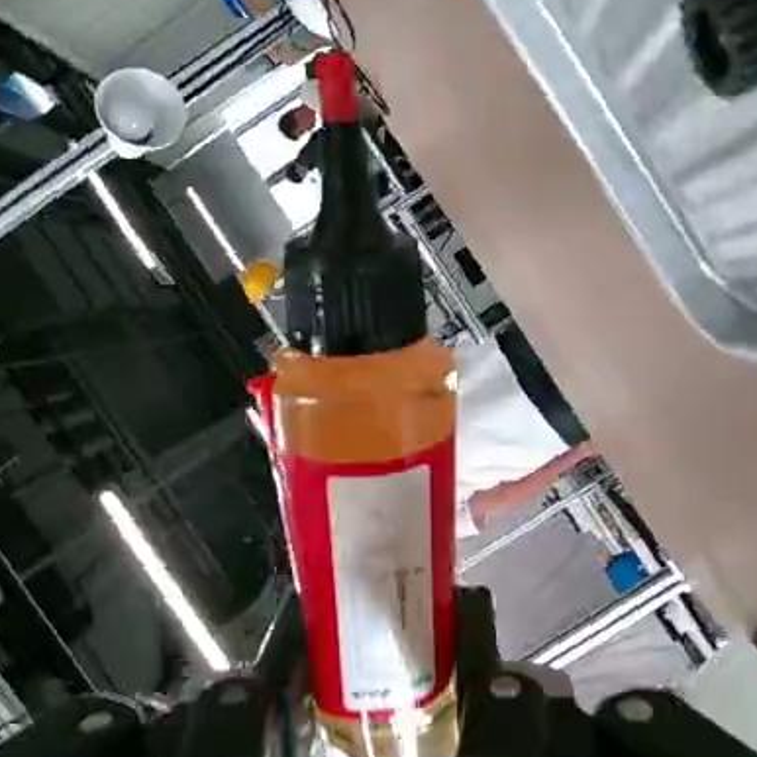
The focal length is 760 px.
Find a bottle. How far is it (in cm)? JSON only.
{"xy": [361, 385], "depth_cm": 11.2}
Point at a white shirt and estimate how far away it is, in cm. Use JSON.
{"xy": [504, 440], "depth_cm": 198.9}
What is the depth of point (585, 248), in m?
0.412
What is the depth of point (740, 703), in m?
0.641
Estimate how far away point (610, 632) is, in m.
1.315
